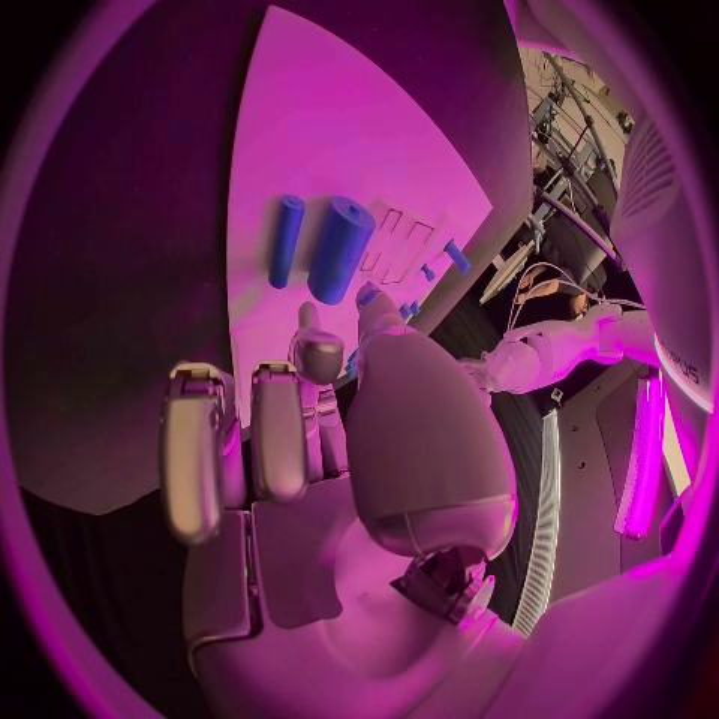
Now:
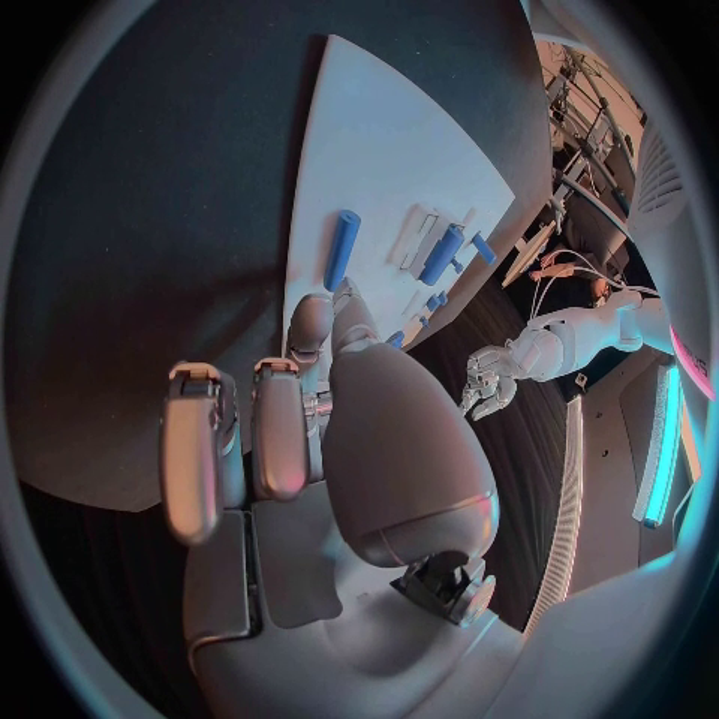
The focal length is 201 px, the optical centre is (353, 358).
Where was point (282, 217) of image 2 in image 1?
[218, 202]
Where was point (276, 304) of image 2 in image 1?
[219, 298]
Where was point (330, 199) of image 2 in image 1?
[271, 184]
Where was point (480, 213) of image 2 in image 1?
[453, 219]
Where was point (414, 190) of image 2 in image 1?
[374, 182]
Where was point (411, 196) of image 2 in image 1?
[370, 189]
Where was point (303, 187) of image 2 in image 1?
[239, 169]
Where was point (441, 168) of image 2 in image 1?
[406, 160]
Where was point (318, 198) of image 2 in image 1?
[257, 181]
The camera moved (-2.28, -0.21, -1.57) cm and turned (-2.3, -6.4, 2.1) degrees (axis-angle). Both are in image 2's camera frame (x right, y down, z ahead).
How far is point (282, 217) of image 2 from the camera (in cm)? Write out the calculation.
Same point in image 1: (218, 202)
Lens distortion: too large to triangulate
Estimated depth ≈ 9.7 cm
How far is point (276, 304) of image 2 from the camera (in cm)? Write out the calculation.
Same point in image 1: (219, 298)
Lens distortion: too large to triangulate
Estimated depth ≈ 14.2 cm
